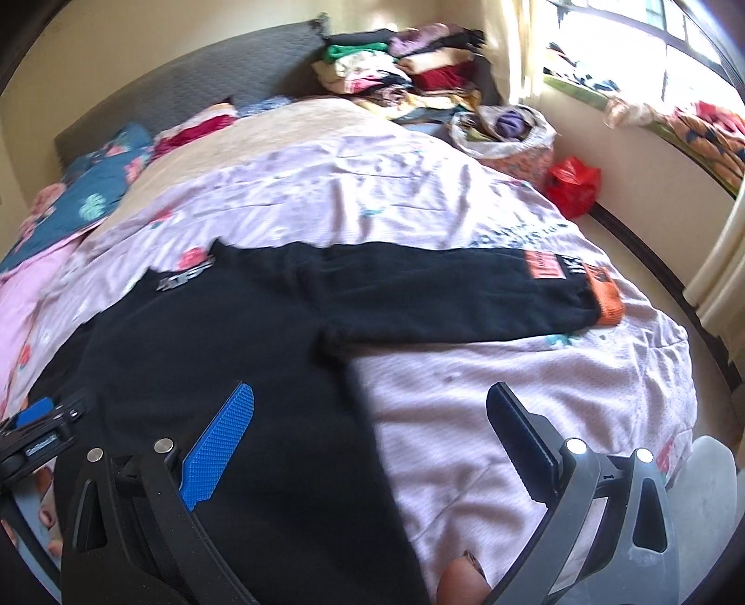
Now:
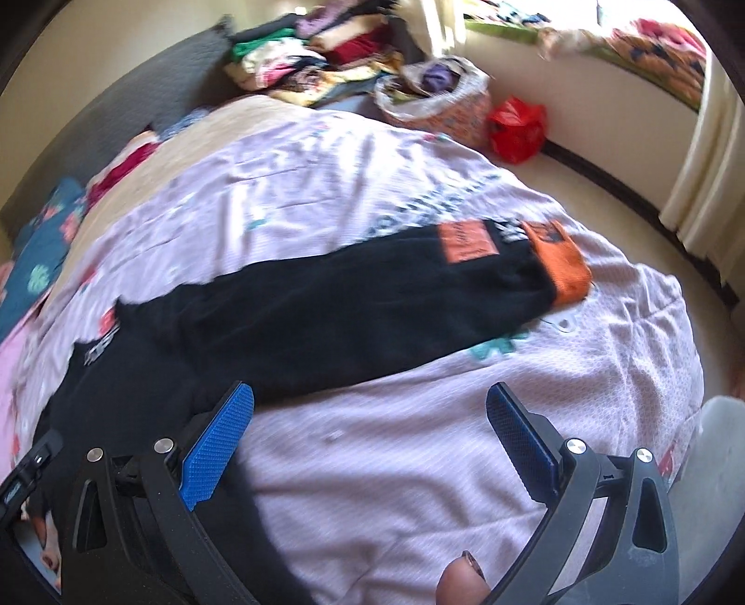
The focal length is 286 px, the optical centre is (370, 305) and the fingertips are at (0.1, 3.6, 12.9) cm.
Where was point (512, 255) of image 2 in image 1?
[574, 282]
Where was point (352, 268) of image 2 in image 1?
[463, 264]
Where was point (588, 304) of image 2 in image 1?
[619, 329]
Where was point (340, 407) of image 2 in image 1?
[457, 357]
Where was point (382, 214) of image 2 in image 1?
[482, 233]
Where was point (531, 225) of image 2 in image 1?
[588, 266]
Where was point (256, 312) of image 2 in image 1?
[382, 279]
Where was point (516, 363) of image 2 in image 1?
[572, 352]
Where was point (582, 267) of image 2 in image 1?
[619, 302]
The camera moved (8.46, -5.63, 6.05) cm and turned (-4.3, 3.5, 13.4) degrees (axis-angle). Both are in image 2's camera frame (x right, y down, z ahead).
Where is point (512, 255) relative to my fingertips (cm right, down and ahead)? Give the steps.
Match in image 1: (574, 282)
Lens distortion: too large to triangulate
Estimated depth ≈ 21.7 cm
Right of the camera ≈ 12.0 cm
Down from the camera ≈ -4.2 cm
Offset = (right, down, depth) - fingertips = (12.0, -4.2, 21.7) - (0.1, 3.6, 12.9) = (11.9, -7.8, 8.8) cm
Would closing now pinch that exact spot? no
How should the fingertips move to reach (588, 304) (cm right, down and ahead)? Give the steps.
Match in image 1: (619, 329)
Lens distortion: too large to triangulate
Estimated depth ≈ 19.0 cm
Right of the camera ≈ 18.5 cm
Down from the camera ≈ -0.1 cm
Offset = (right, down, depth) - fingertips = (18.5, -0.1, 19.0) - (0.1, 3.6, 12.9) = (18.4, -3.7, 6.1) cm
Would closing now pinch that exact spot? no
